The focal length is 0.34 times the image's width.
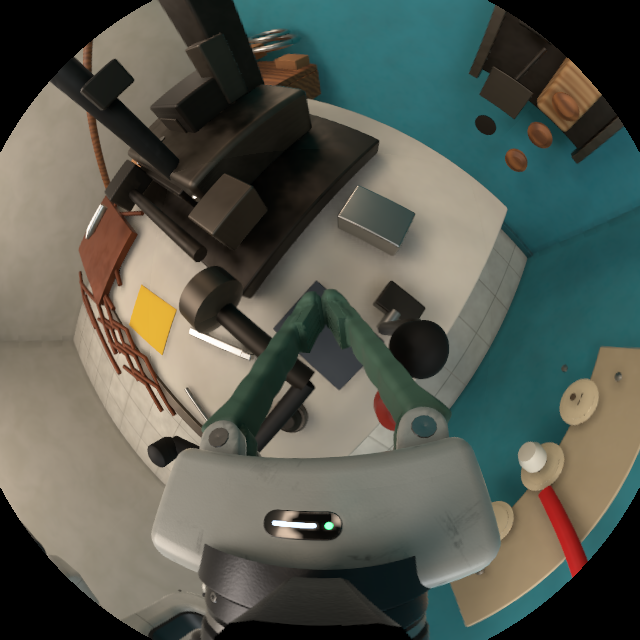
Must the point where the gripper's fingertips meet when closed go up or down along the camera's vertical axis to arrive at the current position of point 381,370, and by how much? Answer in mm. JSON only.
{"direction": "down", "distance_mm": 33}

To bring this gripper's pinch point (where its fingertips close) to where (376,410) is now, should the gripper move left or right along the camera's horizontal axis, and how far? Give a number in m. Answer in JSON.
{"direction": "right", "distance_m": 0.030}

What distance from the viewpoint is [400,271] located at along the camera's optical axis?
409 mm

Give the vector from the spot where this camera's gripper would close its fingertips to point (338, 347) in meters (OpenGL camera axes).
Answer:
(0.032, -0.062, -0.234)

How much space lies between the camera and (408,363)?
140mm

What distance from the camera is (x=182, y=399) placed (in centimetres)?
44.5

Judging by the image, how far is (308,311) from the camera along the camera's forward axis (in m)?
0.148

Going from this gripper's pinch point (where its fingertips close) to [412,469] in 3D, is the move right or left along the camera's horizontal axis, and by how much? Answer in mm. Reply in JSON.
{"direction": "right", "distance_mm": 21}

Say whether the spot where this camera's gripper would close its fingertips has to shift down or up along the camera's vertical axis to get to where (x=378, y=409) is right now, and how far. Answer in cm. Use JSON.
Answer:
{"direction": "down", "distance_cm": 6.2}

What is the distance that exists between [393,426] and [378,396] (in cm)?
2.1

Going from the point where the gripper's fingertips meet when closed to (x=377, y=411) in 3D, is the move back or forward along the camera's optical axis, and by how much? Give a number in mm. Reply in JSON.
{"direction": "back", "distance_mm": 59}

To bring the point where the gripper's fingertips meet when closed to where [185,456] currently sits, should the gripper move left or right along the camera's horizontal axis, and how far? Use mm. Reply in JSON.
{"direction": "left", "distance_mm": 48}

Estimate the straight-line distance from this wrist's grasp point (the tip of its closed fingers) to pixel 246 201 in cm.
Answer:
23.9

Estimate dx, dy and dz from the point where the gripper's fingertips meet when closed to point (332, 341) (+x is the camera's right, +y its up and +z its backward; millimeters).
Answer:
(21, -51, -235)

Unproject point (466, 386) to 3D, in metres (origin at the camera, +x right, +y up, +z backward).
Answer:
(0.909, -0.413, -1.094)

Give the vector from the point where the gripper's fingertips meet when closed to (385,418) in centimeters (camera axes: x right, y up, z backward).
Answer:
(3.5, -6.7, 6.4)

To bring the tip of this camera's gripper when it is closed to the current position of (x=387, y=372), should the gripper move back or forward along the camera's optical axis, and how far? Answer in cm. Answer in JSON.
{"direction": "back", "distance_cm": 8.5}

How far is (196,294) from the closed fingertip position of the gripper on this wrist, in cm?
18.8
